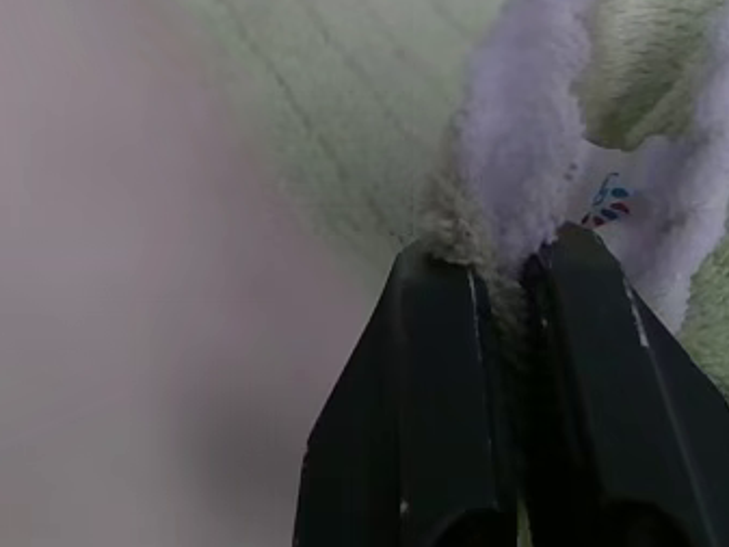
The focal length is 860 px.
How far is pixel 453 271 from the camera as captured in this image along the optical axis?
0.246 feet

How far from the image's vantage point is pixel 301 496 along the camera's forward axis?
65 millimetres

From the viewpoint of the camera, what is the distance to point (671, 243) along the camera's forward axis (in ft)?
0.298

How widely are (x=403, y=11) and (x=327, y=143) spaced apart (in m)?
0.031

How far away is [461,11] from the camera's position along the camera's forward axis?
14.2cm

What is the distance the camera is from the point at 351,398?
2.73 inches

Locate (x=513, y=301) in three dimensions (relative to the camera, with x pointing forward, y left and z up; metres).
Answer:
(0.077, -0.014, -0.002)

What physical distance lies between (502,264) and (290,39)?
0.263 feet

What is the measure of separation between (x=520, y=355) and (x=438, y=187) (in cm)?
2.4

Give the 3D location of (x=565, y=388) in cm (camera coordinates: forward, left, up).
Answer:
(6.6, -1.6, -0.9)

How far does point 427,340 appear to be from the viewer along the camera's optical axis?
69 mm

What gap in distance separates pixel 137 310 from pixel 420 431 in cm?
7.6

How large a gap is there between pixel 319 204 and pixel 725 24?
0.201ft

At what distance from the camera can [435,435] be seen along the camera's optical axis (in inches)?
2.50

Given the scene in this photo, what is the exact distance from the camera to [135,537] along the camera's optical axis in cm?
11.5

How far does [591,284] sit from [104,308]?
8.2 centimetres

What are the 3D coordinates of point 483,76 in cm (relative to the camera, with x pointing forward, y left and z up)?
(10.4, -1.5, 2.4)

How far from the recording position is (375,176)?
0.408ft
